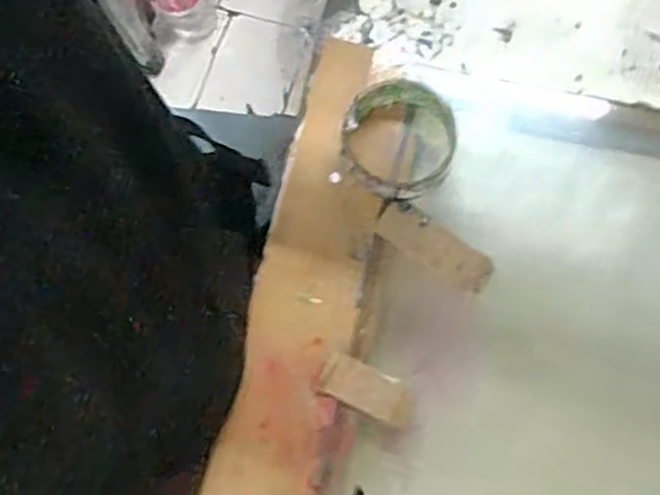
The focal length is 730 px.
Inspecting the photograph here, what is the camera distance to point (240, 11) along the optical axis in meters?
1.404

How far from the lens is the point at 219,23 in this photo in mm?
1399

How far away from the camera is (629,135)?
56.3 cm

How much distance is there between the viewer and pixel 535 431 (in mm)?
574

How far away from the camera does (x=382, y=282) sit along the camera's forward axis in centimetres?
55.5

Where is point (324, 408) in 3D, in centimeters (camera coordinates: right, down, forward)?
(-0.2, 11.3, 55.4)

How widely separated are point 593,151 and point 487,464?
10.03 inches

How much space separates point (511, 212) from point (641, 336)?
0.142 meters

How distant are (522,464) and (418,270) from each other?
0.167m

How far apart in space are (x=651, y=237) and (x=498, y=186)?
0.132 meters

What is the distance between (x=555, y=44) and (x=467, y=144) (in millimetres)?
108

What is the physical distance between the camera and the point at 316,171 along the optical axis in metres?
0.569

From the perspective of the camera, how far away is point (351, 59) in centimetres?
57.4

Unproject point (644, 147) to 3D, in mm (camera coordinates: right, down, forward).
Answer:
(255, -80, 567)

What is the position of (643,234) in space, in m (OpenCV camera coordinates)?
(0.256, -0.011, 0.582)

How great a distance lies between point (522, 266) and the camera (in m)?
0.584

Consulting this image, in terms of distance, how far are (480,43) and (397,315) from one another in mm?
225

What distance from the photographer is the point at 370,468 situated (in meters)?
0.553
